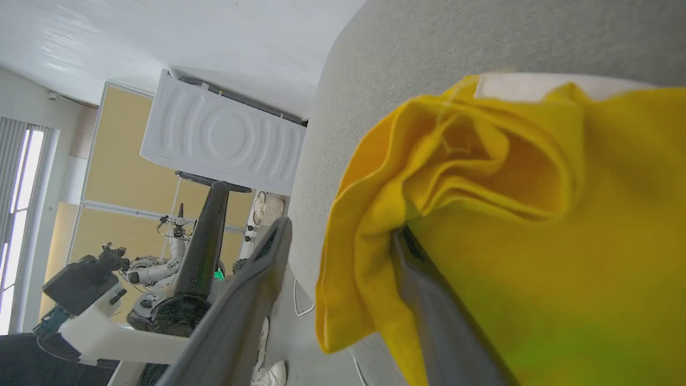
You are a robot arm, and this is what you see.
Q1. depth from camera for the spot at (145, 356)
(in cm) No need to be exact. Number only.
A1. 17

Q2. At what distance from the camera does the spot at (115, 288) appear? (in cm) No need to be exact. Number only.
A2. 21

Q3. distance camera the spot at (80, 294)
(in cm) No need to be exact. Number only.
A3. 20

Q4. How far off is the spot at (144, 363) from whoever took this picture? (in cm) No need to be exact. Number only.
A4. 18

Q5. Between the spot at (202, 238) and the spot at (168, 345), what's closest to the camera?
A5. spot at (168, 345)

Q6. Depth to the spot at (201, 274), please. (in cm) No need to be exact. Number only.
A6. 21

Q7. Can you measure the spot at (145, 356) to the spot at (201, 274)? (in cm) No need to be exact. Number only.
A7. 6

